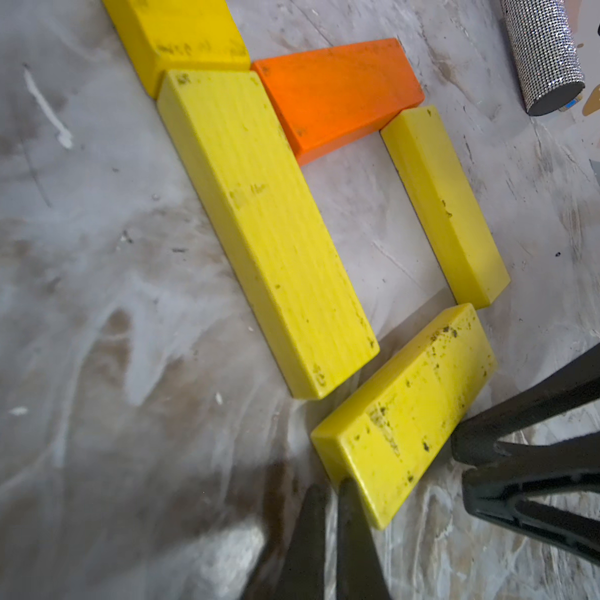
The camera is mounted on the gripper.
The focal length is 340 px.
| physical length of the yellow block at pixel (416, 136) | 3 inches. |
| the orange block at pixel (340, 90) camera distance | 5 inches. |
